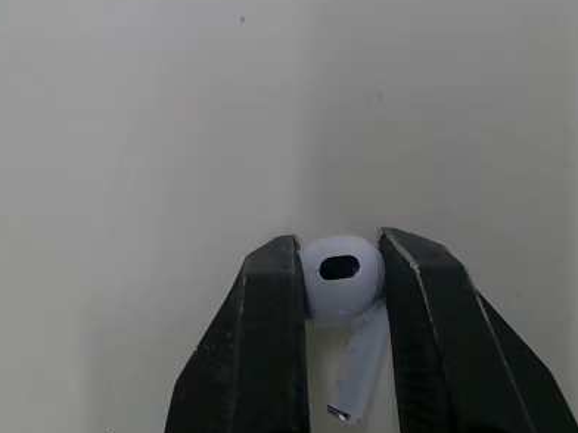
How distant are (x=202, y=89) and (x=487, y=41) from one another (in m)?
0.053

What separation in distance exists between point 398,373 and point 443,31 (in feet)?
0.203

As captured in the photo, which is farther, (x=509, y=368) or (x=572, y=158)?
(x=572, y=158)

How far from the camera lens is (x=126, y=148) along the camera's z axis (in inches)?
4.09

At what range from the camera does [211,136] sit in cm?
10.5

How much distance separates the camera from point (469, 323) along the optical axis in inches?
2.79

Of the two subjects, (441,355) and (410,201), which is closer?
(441,355)

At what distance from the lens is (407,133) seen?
106 millimetres

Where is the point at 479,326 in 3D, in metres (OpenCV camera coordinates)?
(0.023, 0.013, 0.071)

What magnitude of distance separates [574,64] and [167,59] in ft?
0.249

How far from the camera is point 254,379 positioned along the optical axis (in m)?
0.066

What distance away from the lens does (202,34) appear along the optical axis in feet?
0.339

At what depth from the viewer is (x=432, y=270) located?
0.078 meters

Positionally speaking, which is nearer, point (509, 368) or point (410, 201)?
point (509, 368)

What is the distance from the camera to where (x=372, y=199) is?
107mm

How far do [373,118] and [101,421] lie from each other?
7.4 cm

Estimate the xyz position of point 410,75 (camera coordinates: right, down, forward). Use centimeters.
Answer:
(2.2, -2.6, 10.6)

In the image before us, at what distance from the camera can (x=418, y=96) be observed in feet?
0.348

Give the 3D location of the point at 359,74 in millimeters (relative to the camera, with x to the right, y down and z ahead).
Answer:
(13, -26, 105)

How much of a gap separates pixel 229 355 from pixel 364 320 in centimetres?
3.3

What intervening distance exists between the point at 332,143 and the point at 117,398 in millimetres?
60
